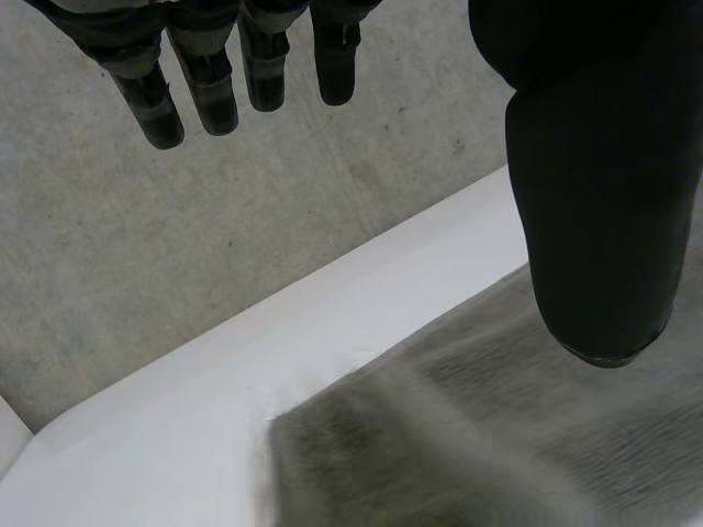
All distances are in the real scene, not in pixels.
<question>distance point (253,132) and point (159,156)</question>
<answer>13.5 centimetres.</answer>
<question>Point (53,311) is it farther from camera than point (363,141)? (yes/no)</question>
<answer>No.</answer>
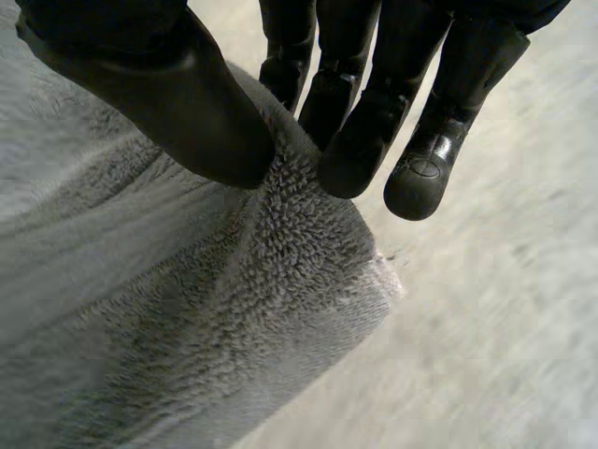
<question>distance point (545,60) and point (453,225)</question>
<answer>31.6 centimetres.</answer>
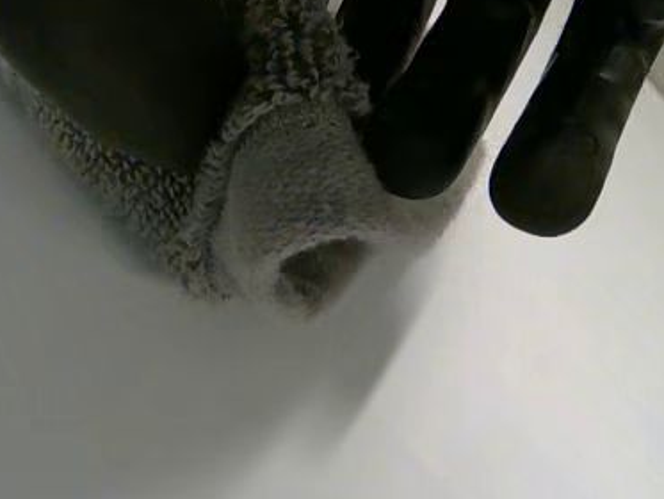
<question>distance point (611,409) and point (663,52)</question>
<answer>46.6 centimetres.</answer>
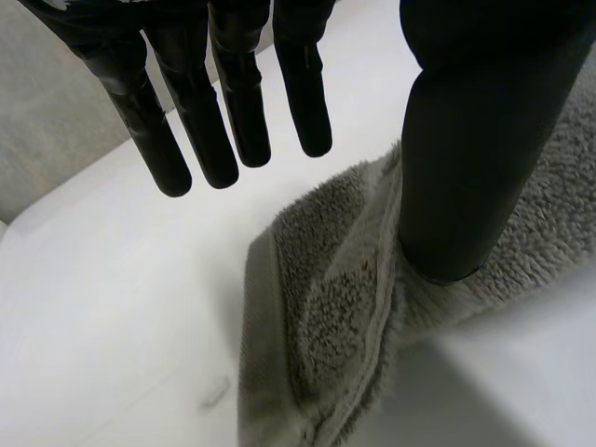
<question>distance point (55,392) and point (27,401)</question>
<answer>2.6 centimetres.</answer>
